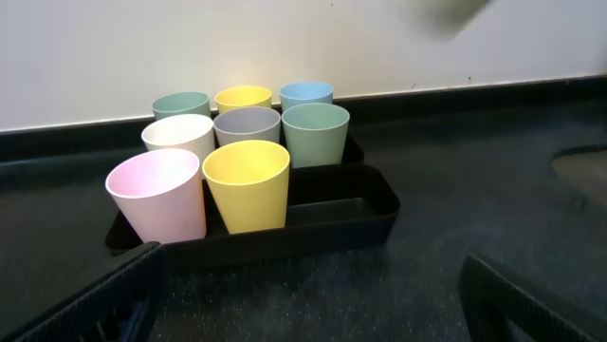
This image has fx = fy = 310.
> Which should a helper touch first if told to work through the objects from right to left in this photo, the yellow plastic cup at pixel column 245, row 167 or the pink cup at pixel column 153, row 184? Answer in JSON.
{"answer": "the yellow plastic cup"}
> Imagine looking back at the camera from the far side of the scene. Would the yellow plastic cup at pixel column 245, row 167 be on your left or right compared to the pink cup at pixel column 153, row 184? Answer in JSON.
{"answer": "left"}
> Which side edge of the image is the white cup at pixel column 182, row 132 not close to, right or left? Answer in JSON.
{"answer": "right"}
